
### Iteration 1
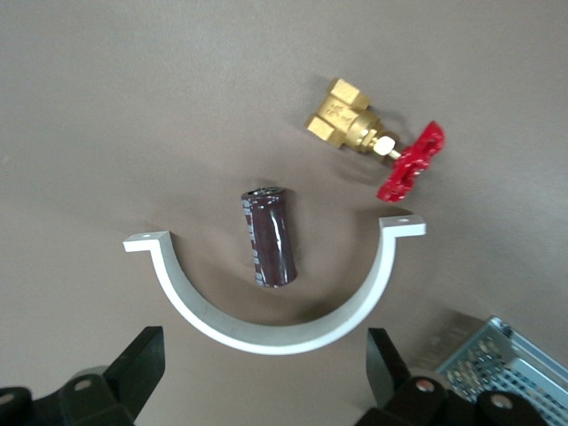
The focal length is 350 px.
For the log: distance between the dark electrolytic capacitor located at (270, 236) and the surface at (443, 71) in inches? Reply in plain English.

5.8 inches or so.

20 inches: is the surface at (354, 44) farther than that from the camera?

No


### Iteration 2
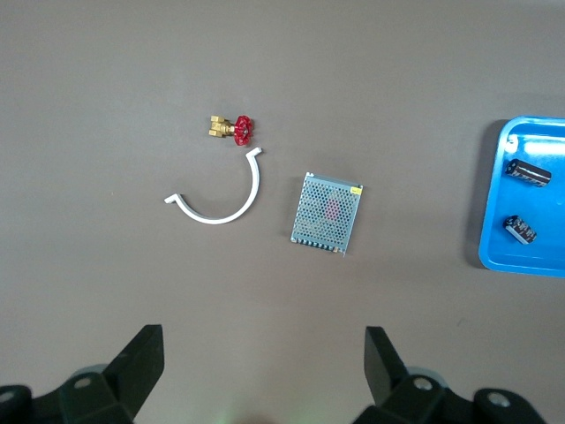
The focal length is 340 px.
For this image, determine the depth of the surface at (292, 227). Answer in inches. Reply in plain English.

25.1 inches, roughly.

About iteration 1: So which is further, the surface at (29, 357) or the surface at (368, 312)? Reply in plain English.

That's the surface at (29, 357).

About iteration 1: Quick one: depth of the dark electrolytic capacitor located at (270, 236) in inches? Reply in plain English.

I'd estimate 8.6 inches.

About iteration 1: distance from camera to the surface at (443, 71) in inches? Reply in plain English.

Its depth is about 8.1 inches.

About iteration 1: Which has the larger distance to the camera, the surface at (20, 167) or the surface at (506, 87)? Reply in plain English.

The surface at (20, 167), it's more distant.

